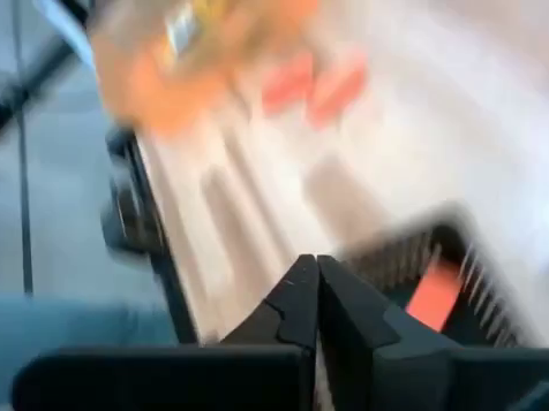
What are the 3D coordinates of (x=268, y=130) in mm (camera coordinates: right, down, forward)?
(-6, -70, 351)

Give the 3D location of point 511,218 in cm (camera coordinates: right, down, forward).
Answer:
(14.6, 0.8, 22.5)

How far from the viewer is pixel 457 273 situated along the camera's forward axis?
231 mm

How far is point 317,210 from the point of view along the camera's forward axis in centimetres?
29.7

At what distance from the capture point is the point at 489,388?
0.035m

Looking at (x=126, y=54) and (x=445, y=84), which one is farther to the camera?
(x=126, y=54)

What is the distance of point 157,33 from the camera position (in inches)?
18.80

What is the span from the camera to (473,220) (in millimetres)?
236

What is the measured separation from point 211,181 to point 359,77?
0.544 ft

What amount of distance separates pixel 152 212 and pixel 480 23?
13.12 inches

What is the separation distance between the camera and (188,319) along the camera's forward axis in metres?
0.328

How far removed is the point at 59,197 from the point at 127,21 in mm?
1862

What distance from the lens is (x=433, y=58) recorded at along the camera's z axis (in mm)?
287

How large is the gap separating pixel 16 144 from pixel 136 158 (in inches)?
103.06

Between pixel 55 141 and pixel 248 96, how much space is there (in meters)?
2.323

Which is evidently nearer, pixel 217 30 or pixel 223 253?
pixel 223 253

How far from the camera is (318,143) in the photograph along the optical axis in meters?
0.316

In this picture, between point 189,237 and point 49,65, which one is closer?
point 189,237

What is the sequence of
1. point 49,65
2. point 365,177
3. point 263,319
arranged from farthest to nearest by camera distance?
point 49,65 > point 365,177 > point 263,319

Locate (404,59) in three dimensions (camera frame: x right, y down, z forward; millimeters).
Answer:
(105, -118, 299)

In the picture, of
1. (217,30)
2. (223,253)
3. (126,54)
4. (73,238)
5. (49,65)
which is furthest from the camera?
(73,238)

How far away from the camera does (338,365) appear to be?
0.258 feet
